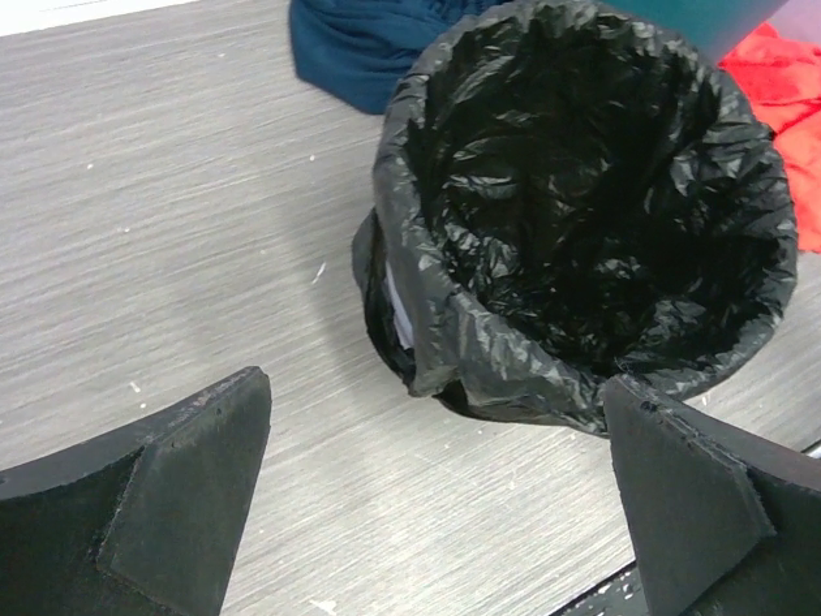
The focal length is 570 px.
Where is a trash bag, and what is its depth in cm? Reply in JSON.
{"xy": [577, 240], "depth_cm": 47.7}
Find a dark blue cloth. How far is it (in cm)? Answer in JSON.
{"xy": [359, 38], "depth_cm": 57.5}
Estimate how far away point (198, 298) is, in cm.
50.8
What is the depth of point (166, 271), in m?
0.509
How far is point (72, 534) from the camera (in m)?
0.070
